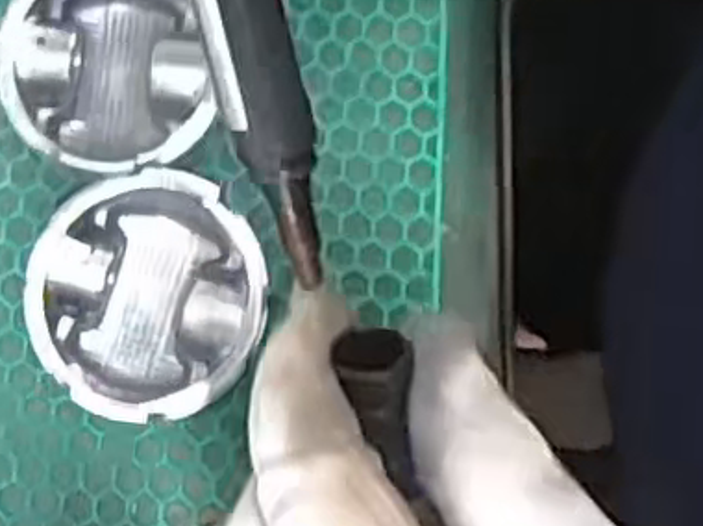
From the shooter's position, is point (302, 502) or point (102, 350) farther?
point (102, 350)

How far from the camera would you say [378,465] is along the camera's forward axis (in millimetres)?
200

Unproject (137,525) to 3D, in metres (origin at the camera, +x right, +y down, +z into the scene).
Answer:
(-0.076, 0.093, 0.405)

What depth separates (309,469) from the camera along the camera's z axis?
0.197m

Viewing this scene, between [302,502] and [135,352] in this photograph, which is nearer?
[302,502]

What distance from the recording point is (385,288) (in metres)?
0.422

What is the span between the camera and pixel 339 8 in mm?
426

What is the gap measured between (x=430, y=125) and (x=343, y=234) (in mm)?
53

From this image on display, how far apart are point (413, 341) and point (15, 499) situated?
0.773ft

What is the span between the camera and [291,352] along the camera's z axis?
8.27 inches

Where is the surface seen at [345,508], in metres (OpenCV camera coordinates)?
(-0.002, 0.040, 0.193)

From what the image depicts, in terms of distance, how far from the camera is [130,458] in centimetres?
40.5

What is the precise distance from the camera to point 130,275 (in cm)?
40.3

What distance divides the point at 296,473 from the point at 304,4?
263 mm

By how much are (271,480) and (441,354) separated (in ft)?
0.128

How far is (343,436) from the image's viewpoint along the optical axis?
0.201 meters

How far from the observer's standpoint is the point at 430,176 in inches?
16.86

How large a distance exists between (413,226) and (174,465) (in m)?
0.123

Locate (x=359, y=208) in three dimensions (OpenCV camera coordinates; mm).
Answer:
(3, -20, 423)
